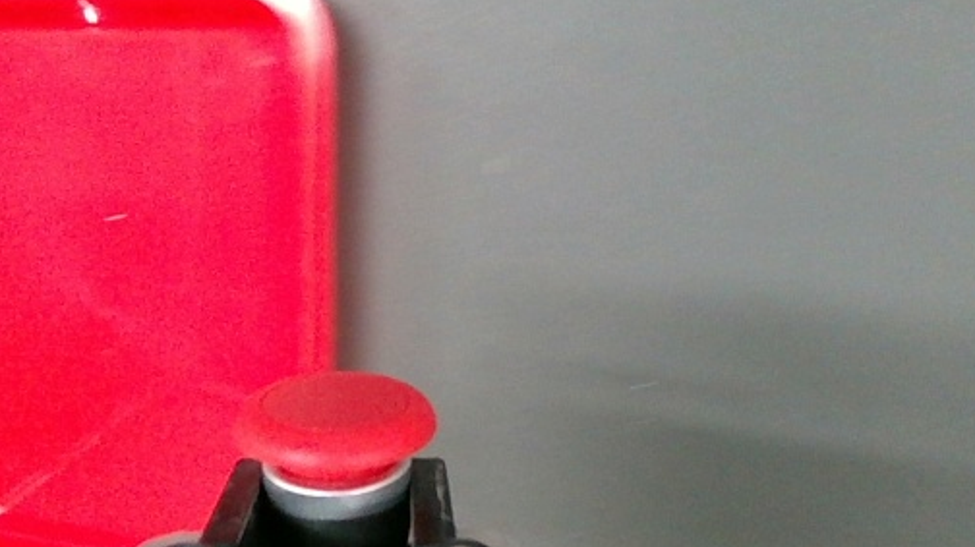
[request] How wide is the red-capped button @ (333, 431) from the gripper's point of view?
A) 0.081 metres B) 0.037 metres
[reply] B
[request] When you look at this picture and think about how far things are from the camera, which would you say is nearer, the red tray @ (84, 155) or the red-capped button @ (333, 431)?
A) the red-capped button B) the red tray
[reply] A
